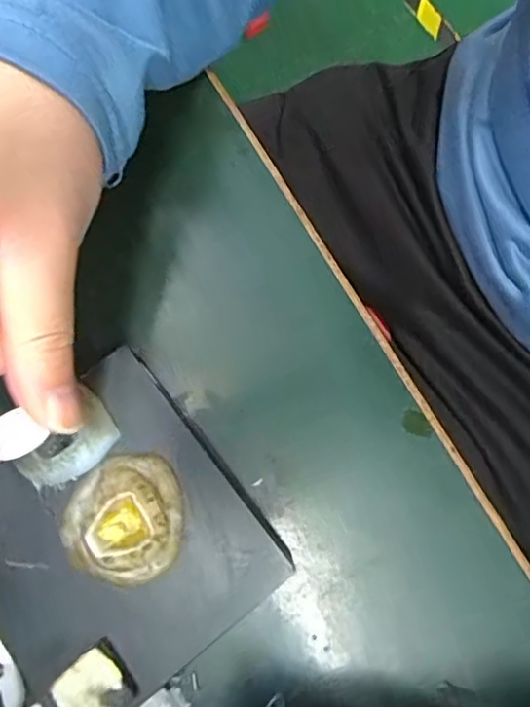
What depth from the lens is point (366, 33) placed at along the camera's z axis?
46.57 inches

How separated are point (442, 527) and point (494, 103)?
26.7cm

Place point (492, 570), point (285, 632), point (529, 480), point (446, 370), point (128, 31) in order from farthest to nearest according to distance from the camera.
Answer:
point (446, 370) → point (529, 480) → point (492, 570) → point (285, 632) → point (128, 31)

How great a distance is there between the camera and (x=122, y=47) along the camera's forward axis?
0.187 m

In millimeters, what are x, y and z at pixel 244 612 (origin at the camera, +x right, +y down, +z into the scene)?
(-7, 88, 194)

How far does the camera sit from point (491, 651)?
0.721 feet

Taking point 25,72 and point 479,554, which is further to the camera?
point 479,554

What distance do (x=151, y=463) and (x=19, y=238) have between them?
86 millimetres

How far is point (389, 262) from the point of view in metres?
0.486

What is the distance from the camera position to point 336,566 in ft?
0.717

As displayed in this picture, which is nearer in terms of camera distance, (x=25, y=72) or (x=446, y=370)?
(x=25, y=72)

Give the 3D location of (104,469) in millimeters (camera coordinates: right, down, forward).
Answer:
(-56, 41, 198)

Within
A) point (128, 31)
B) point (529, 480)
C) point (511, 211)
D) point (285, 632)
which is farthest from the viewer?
point (529, 480)

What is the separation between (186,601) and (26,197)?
14.0 centimetres

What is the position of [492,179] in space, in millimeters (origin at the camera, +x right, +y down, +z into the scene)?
(144, -110, 349)

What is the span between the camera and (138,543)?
7.34 inches

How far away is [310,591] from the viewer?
0.708ft

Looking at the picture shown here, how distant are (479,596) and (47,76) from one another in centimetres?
24.8

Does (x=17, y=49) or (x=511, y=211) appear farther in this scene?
(x=511, y=211)

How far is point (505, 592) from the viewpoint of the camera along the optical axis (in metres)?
0.235

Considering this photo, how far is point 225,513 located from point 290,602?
0.046 metres

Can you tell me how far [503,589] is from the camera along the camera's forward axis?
0.772 feet
